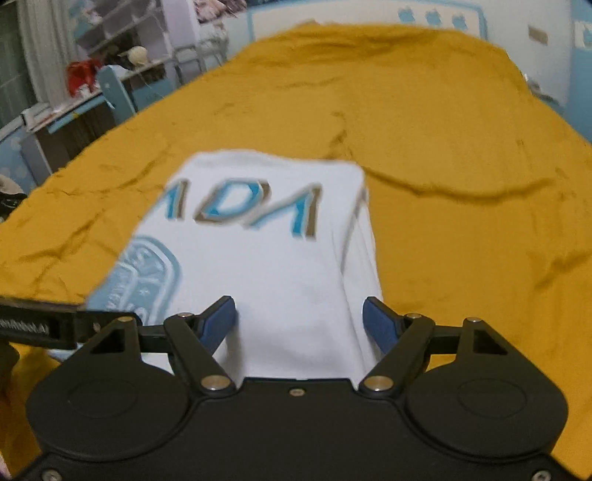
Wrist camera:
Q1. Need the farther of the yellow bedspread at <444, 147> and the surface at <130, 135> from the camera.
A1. the surface at <130, 135>

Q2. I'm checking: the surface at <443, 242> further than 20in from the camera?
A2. no

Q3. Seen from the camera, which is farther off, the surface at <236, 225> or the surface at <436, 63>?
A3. the surface at <436, 63>

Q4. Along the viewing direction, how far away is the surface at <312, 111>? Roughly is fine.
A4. 21in

